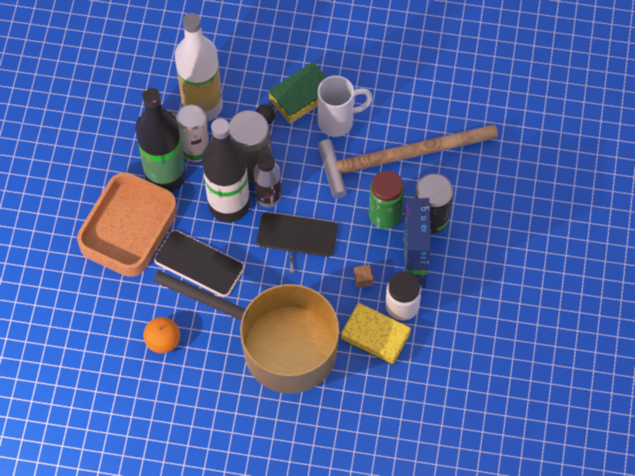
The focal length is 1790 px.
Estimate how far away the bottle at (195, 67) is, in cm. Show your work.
True size ≈ 7.4 cm
Opposite edges: (177, 69), (218, 65)
Size in pixels = √((218 - 177)² + (69 - 65)²) = 41 px
Distance from the camera = focal length · true size / size in pixels = 1790 · 7.4 / 41 = 323.1 cm
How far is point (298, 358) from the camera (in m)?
3.155
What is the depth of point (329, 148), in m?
3.304
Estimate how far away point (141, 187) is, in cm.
328.6
